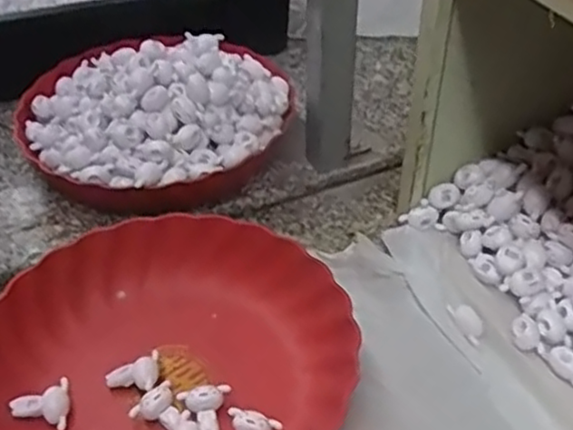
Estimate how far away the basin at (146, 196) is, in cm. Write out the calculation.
Opposite edges: (13, 116), (295, 116)
Physical size ≈ 25.4 cm
Size in pixels = 295 − 13 = 282 px
Focal length ≈ 690 px
Distance = focal length × physical size / size in pixels = 690 × 25.4 / 282 = 62.1 cm
